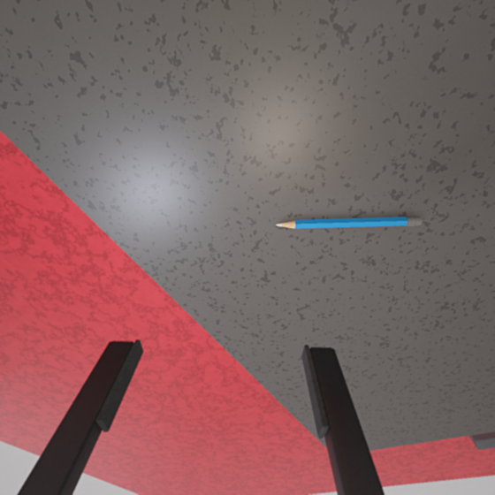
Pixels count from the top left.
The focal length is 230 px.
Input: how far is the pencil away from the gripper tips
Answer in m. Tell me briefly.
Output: 0.169 metres, roughly.
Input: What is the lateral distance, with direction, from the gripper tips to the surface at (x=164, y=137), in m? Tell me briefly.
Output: Looks like 0.059 metres left.
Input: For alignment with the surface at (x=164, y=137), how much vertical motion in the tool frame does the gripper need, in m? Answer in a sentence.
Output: Jog 0.082 metres up.
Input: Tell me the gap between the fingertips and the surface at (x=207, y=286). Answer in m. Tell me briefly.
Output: About 0.167 metres from the surface at (x=207, y=286).
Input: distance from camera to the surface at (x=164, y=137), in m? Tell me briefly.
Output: 0.193 metres or so.
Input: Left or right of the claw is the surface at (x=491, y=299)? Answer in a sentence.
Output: The answer is right.
